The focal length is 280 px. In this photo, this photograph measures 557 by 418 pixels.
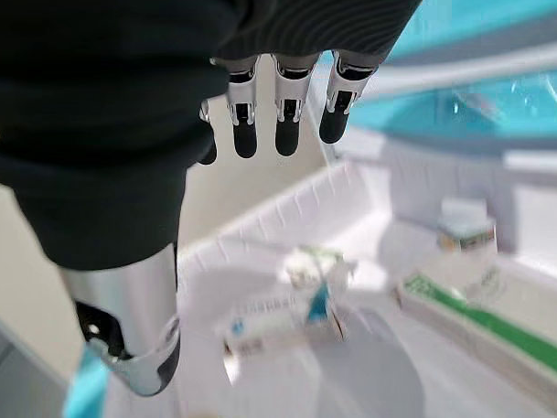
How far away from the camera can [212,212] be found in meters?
0.649

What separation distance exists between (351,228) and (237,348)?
22.6 cm

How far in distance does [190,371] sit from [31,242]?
18.99 inches

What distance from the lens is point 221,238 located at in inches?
14.34

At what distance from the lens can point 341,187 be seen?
40.5cm

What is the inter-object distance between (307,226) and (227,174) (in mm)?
305

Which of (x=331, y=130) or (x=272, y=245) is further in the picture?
(x=272, y=245)

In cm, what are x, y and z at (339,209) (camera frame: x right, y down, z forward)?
(8.8, 0.1, 40.8)

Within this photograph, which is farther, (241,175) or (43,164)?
(241,175)

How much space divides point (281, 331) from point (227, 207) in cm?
41.3

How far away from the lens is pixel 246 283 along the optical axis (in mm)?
365

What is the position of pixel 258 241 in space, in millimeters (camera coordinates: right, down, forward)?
(-27, 43, 376)

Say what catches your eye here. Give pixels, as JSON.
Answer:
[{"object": "white box", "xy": [276, 325]}, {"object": "green-striped box", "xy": [477, 325]}]

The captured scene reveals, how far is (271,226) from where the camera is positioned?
0.380 metres

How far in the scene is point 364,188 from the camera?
1.360 feet

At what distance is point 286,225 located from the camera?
0.385 meters

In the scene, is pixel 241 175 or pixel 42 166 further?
pixel 241 175

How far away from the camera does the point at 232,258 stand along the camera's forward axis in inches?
14.47
